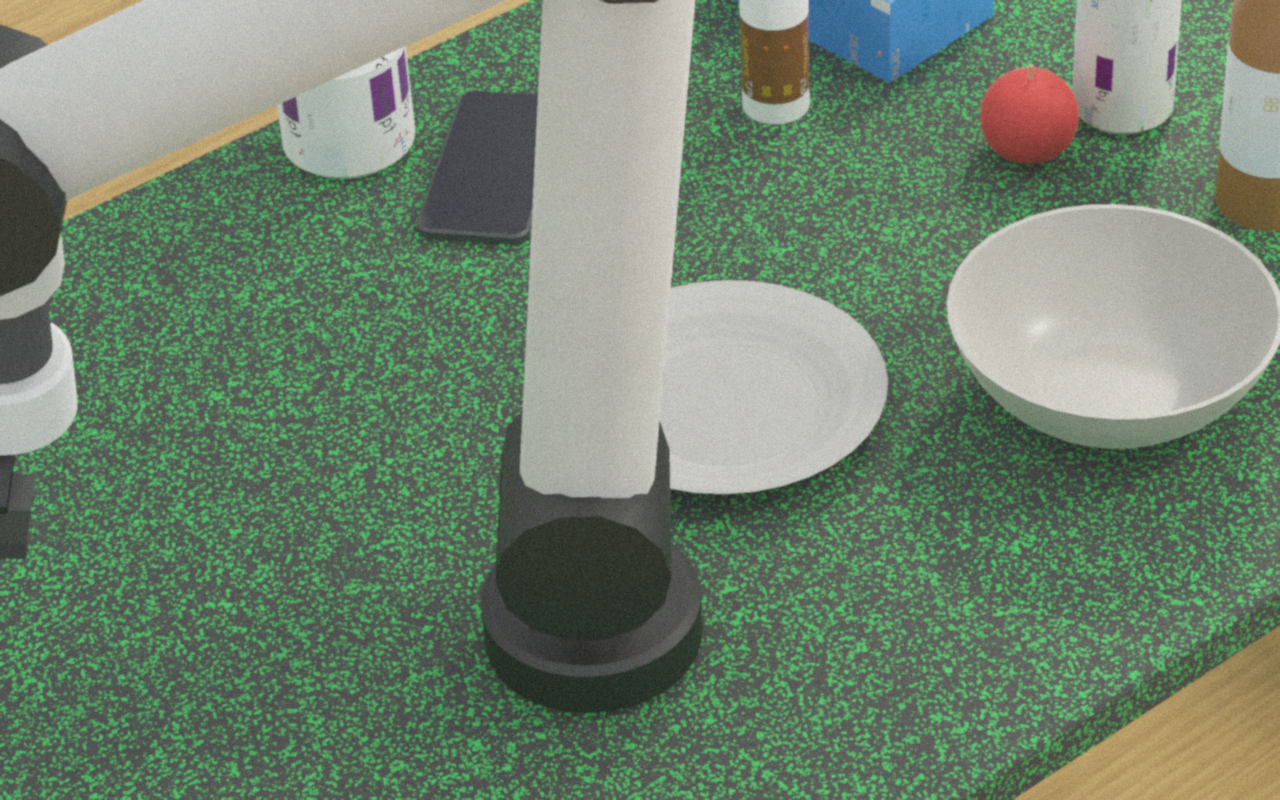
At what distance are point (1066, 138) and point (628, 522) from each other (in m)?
0.515

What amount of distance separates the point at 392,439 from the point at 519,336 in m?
0.111

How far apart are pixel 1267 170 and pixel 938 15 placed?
0.871 feet

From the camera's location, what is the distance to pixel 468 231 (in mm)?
2017

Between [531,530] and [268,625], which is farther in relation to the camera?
[268,625]

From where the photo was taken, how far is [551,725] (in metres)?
1.719

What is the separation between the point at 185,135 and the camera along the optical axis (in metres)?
1.499

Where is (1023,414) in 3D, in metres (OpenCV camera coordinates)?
(0.209, 0.008, 1.818)

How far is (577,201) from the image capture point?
1534 millimetres

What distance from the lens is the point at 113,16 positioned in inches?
59.23

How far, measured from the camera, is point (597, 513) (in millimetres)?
1643

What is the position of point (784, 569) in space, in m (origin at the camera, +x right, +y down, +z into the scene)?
(0.078, 0.091, 1.798)

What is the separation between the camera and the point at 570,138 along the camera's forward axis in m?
1.513

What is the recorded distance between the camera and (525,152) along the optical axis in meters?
2.073

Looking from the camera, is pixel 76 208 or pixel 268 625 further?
pixel 76 208

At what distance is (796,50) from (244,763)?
2.016 feet

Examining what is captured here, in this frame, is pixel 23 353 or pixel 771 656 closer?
pixel 23 353
